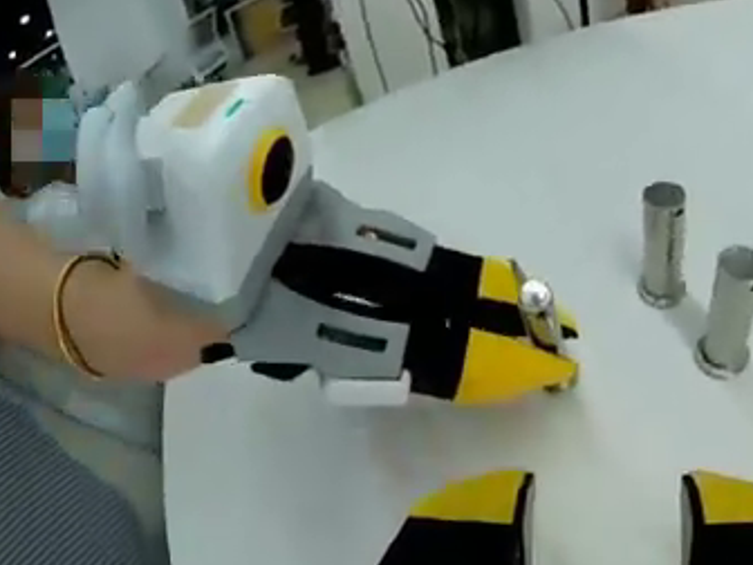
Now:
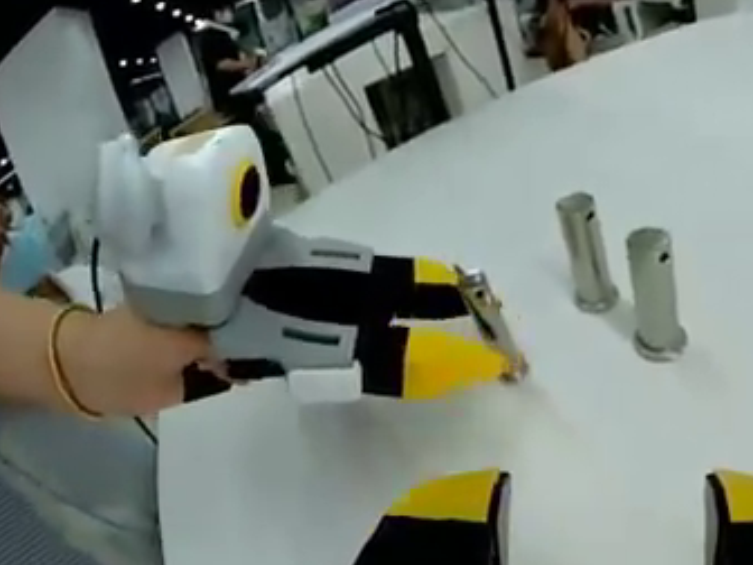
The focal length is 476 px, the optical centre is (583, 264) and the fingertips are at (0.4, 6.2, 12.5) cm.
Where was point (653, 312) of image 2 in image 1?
[726, 332]
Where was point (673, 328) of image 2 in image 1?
[740, 348]
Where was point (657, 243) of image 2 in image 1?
out of view
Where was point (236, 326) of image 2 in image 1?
[259, 323]
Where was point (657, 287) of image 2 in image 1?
[738, 310]
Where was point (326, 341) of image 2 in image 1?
[370, 345]
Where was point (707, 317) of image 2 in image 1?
out of view
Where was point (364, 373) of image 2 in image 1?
[412, 380]
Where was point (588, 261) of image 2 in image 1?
[663, 252]
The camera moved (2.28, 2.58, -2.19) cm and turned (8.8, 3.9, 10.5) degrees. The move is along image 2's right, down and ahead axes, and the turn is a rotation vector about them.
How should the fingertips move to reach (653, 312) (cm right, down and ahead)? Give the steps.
Match in image 1: (726, 332)
Lens distortion: small
Corrected for the turn = (726, 332) rotated by (-8.8, -3.9, -10.5) degrees = (712, 381)
Shift in y = 381 - 312 = 69 px
Pixels from centre = 381 - 264 = 117 px
Depth = (focal length * move down - pixels from centre * move ahead) / shift = (476 * 2.58 - 117 * (-2.19)) / 69 = (1228.08 - (-256.23)) / 69 = 1484.31 / 69 = 21.5 cm
Right of the camera = (x - centre x) * depth / focal length = (653 - 583) * 21.5 / 476 = 3.2 cm
Down from the camera = (y - centre y) * depth / focal length = (312 - 264) * 21.5 / 476 = 2.2 cm
Offset = (right, down, depth) - fingertips = (3.2, 2.2, 21.5) - (0.4, 6.2, 12.5) = (2.8, -4.0, 9.0) cm
Between the fingers? no
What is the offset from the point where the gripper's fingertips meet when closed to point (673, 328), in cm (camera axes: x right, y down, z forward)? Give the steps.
Match in image 1: (740, 348)
Lens distortion: small
Corrected for the turn = (740, 348) rotated by (-8.8, -3.9, -10.5) degrees = (729, 395)
Shift in y = 395 - 328 = 67 px
Pixels from centre = 395 - 264 = 131 px
Depth = (focal length * move down - pixels from centre * move ahead) / shift = (476 * 2.58 - 131 * (-2.19)) / 67 = (1228.08 - (-286.89)) / 67 = 1514.97 / 67 = 22.6 cm
Right of the camera = (x - centre x) * depth / focal length = (673 - 583) * 22.6 / 476 = 4.3 cm
Down from the camera = (y - centre y) * depth / focal length = (328 - 264) * 22.6 / 476 = 3.0 cm
Offset = (right, down, depth) - fingertips = (4.3, 3.0, 22.6) - (0.4, 6.2, 12.5) = (3.9, -3.2, 10.1) cm
Between the fingers? no
